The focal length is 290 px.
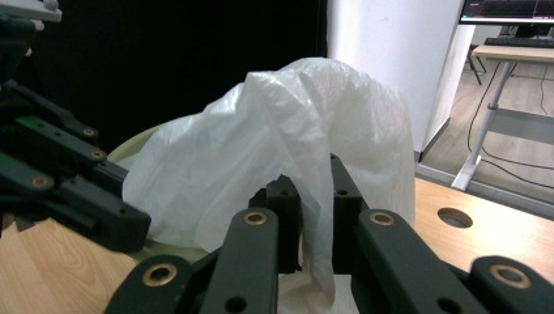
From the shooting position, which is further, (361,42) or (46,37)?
(361,42)

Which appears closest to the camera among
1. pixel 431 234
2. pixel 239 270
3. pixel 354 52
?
pixel 239 270

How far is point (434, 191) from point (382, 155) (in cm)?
45.0

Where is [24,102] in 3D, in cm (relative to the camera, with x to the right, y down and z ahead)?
(-13.2, -2.8, 14.8)

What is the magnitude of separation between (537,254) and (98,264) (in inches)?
23.50

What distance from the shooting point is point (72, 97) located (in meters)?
1.056

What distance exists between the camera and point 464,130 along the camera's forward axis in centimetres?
223.8

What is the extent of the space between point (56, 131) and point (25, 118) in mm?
15

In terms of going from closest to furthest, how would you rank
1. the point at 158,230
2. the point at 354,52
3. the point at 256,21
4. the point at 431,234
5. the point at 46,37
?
the point at 158,230, the point at 431,234, the point at 46,37, the point at 256,21, the point at 354,52

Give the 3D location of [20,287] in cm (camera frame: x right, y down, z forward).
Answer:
(-31.8, 16.2, 35.1)

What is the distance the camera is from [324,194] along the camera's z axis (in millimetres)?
82

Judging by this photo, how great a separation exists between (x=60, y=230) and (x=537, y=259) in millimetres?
686

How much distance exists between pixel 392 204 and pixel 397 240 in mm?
93

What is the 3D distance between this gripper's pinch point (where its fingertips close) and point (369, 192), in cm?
4.5

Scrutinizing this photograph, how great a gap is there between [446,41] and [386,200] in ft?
5.629

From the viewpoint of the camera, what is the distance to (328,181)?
82mm

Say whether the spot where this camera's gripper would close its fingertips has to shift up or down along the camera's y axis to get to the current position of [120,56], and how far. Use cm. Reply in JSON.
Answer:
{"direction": "up", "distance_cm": 40.4}

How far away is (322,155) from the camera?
0.084 m

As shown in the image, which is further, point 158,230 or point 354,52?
point 354,52

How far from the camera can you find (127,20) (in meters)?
1.098

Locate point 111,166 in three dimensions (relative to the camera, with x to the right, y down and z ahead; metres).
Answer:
(-0.089, 0.005, 0.153)

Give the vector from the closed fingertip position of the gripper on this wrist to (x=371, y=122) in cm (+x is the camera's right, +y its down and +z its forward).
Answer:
(3.5, -2.2, 1.7)

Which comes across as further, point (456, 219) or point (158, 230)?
point (456, 219)

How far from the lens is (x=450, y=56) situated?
1.577 meters

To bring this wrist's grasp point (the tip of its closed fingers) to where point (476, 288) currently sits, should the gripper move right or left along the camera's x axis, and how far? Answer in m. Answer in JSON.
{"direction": "right", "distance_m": 0.030}

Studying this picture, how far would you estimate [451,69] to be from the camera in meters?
1.732

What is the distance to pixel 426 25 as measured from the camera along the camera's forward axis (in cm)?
151.2
